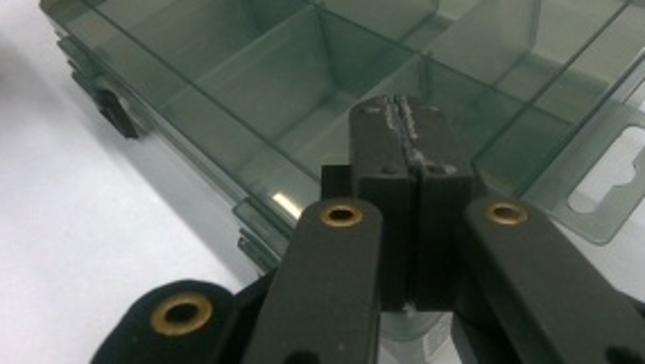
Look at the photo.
A string stretched from the spot at (x=290, y=127) to the spot at (x=216, y=50) would measure 0.050 m.
The actual distance between the spot at (x=118, y=148) and the spot at (x=193, y=93) is close to 0.066 m.
By my estimate, the spot at (x=462, y=310) is 0.081 m from the camera.
Between the spot at (x=157, y=136) and the spot at (x=193, y=93), the nearer to the camera turns out to be the spot at (x=193, y=93).
The z-distance from the camera to the spot at (x=290, y=127) is 0.189 m.
Between the spot at (x=118, y=148) and the spot at (x=562, y=200), the nearer to the camera turns out to be the spot at (x=562, y=200).
